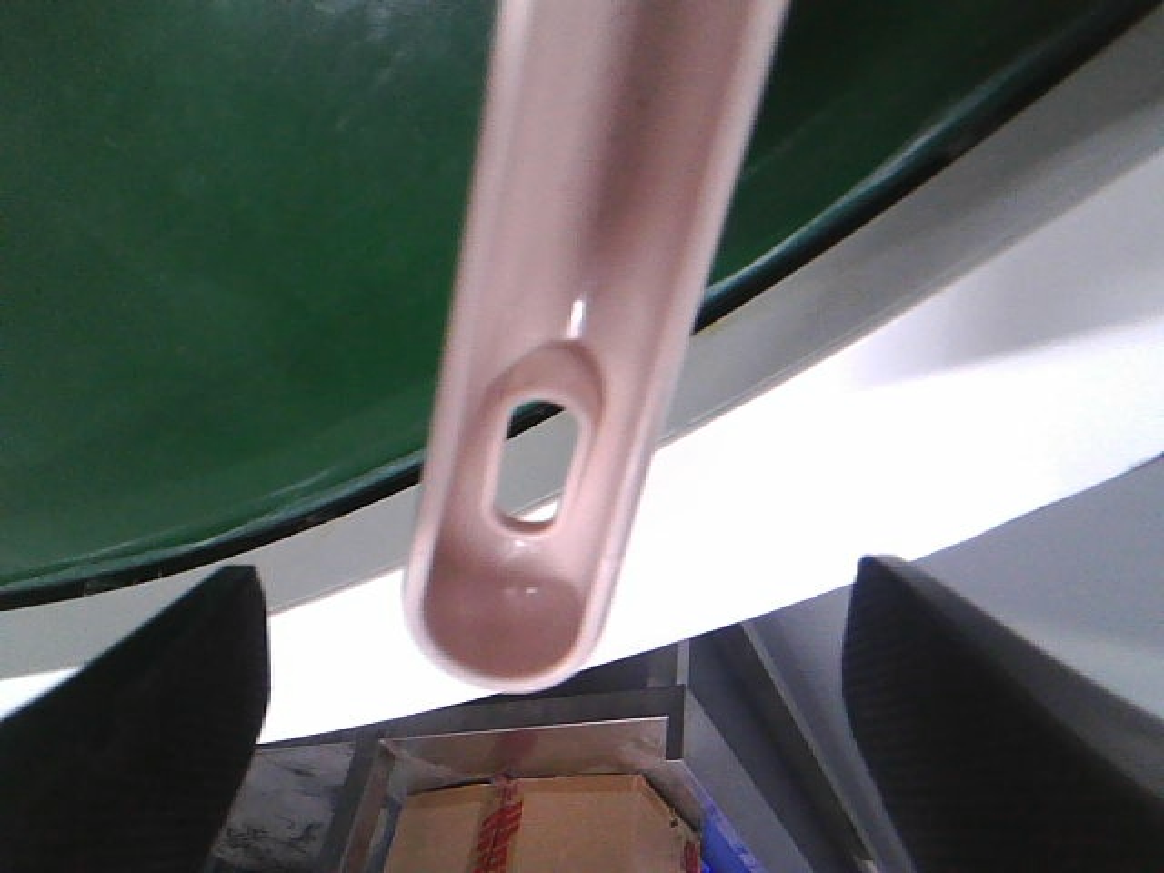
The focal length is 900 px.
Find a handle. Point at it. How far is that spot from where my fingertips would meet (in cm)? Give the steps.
Where the fingertips would meet: at (561, 624), depth ≈ 12.0 cm
Handle: at (621, 100), depth ≈ 11.0 cm
Ahead = object depth - fingertip depth = 11.0 - 12.0 = -1.0 cm
Right of the fingertips ≈ 0.7 cm
Down from the fingertips ≈ -6.7 cm
Distance = sqrt(ahead^2 + right^2 + down^2) = sqrt((-1.0)^2 + 0.7^2 + (-6.7)^2) = 6.8 cm
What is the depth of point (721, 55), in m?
0.103
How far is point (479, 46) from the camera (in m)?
0.175
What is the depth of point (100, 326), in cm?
24.2
